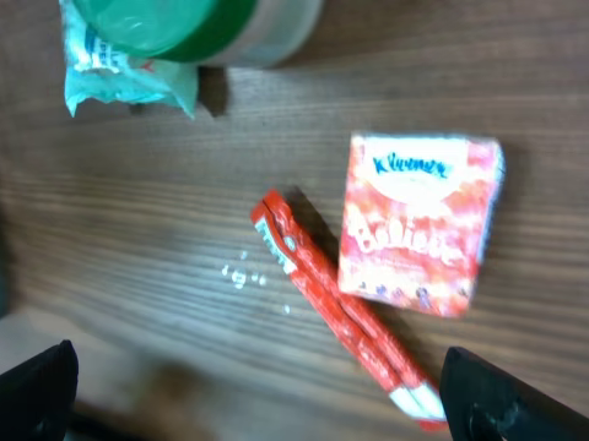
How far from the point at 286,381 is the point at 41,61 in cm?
26.8

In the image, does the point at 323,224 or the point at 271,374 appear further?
the point at 271,374

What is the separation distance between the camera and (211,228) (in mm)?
240

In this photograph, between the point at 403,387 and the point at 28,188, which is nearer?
the point at 403,387

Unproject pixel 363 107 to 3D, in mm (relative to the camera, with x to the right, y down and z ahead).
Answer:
(31, -52, 187)

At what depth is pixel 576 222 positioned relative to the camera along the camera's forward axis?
170 millimetres

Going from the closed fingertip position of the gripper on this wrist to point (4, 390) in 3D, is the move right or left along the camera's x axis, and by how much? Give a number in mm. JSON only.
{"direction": "left", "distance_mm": 42}

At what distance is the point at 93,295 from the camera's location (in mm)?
303

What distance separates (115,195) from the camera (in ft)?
0.859

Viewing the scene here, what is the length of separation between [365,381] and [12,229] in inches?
12.08

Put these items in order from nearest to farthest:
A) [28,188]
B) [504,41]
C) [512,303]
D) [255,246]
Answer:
[504,41] < [512,303] < [255,246] < [28,188]

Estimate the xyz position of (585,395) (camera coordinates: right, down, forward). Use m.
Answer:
(0.130, 0.078, 0.189)

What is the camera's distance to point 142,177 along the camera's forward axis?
0.249 metres

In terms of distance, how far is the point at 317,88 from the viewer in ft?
0.629

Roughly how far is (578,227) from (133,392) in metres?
0.323

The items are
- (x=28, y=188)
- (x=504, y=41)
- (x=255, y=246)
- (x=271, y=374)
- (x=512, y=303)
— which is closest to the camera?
(x=504, y=41)

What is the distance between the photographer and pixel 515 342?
0.634ft

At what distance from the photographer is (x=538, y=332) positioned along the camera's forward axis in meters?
0.188

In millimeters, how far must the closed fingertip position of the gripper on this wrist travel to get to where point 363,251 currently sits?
95

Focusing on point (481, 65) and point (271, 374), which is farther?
point (271, 374)

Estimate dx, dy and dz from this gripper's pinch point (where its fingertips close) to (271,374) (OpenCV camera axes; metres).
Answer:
(-0.006, 0.065, 0.162)

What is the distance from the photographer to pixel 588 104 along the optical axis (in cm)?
15.8

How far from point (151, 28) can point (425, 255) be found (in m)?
0.132

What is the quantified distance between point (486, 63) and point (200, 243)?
0.176m

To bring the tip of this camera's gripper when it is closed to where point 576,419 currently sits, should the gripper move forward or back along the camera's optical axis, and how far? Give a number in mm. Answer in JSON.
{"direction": "back", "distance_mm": 29}

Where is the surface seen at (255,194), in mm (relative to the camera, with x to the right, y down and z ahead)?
(-22, -15, 222)

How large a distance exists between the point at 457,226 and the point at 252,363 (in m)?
0.163
